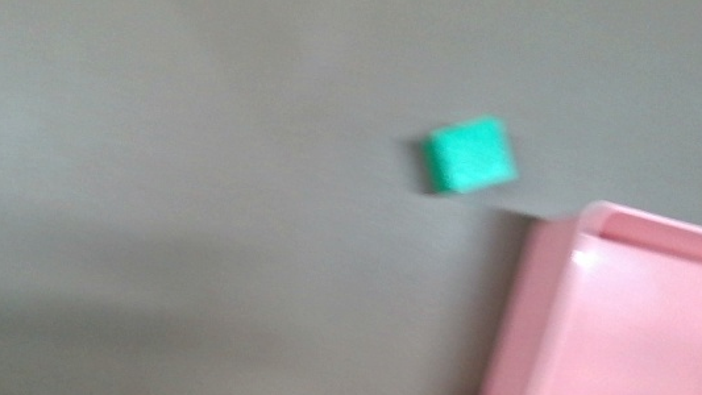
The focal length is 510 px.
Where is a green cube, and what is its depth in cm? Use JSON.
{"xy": [470, 154], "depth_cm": 39.4}
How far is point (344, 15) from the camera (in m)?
0.431
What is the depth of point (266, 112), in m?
0.442
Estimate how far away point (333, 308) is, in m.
0.459
